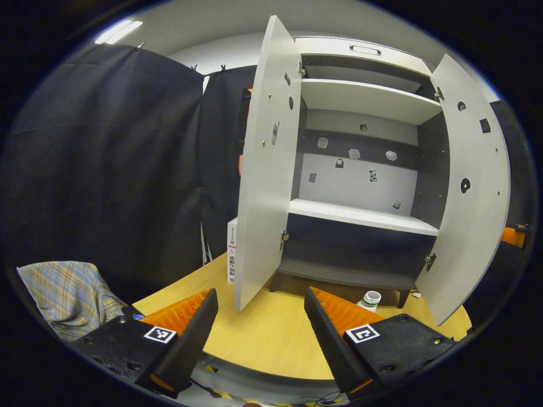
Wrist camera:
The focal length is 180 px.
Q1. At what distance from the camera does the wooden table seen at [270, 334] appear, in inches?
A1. 13.9 in

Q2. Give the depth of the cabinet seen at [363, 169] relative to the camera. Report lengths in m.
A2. 0.654 m

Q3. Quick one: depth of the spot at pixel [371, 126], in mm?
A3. 608 mm

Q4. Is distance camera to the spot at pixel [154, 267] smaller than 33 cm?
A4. no

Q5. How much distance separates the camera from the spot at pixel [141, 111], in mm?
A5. 607 mm

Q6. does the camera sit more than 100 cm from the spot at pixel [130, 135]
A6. no

